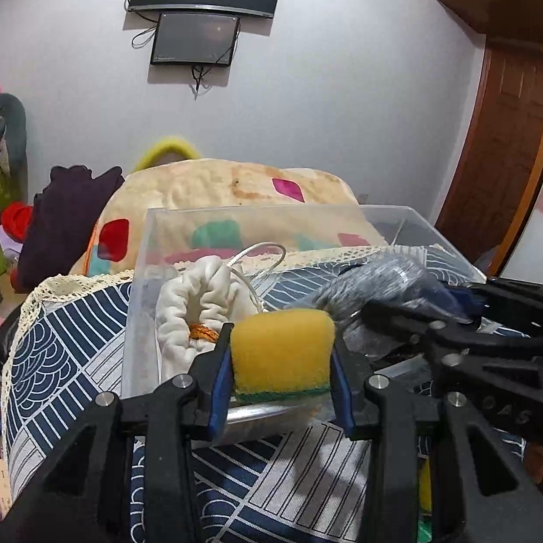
<question>Suppose two grippers wait at opposite side edges of the image. Which one, left or right, has the longer reach to the blue-and-white patterned cloth seen at (62, 353)?</question>
<answer>Right</answer>
<question>Which direction of camera yaw, right or left, would bring the blue-and-white patterned cloth seen at (62, 353) closer to the middle of the image?</question>
<answer>Left</answer>
